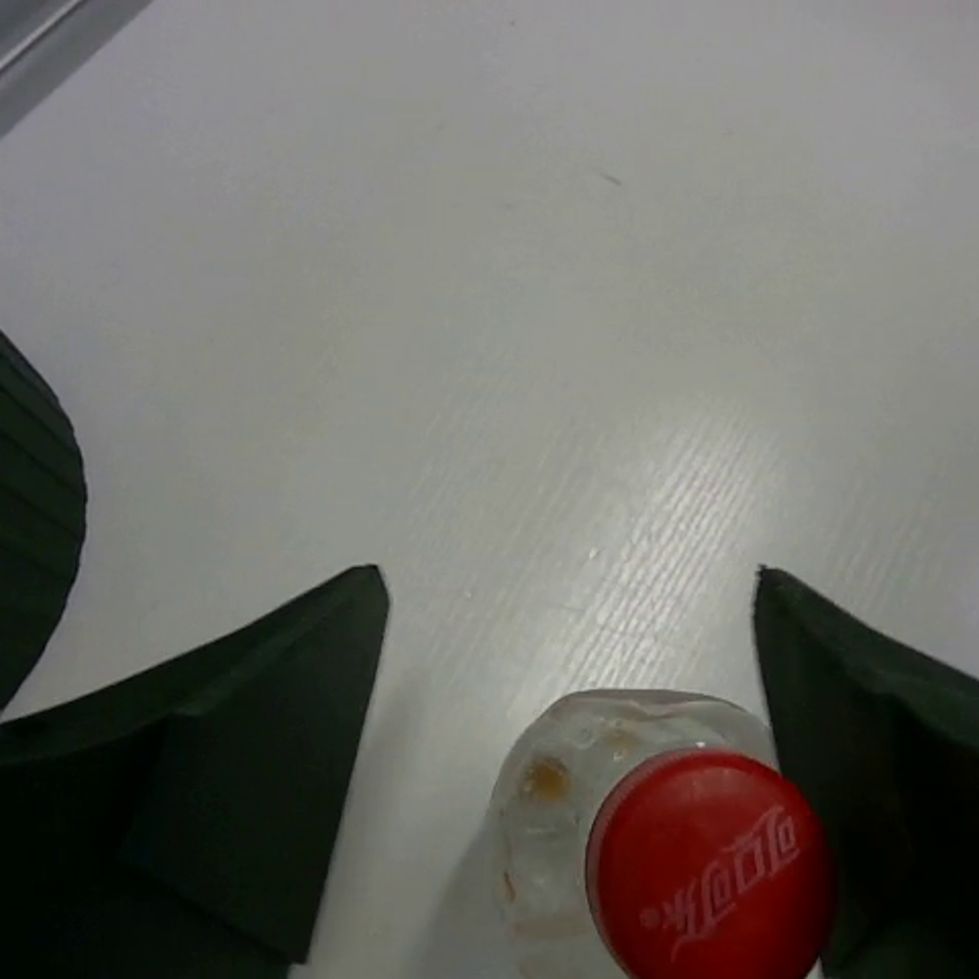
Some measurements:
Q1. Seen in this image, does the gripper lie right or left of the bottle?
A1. Left

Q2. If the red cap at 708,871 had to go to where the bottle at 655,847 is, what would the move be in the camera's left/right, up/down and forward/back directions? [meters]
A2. Left by 0.006 metres, then up by 0.002 metres, then forward by 0.001 metres

